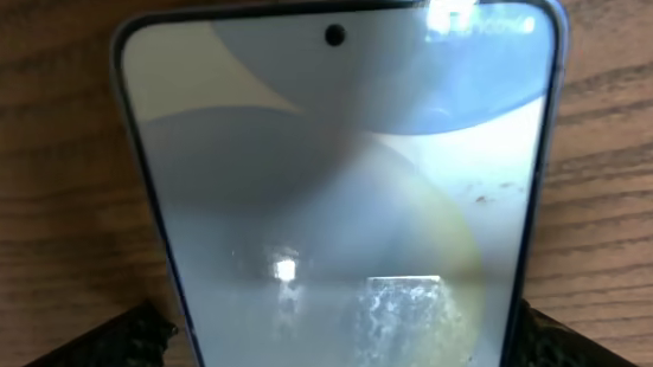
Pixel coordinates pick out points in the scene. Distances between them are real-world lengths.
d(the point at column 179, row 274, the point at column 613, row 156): 9.8 cm
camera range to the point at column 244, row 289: 8.7 cm
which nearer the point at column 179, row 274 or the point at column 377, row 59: The point at column 377, row 59
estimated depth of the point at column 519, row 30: 6.5 cm
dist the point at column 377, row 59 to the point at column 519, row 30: 2.5 cm
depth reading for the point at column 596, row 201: 8.3 cm
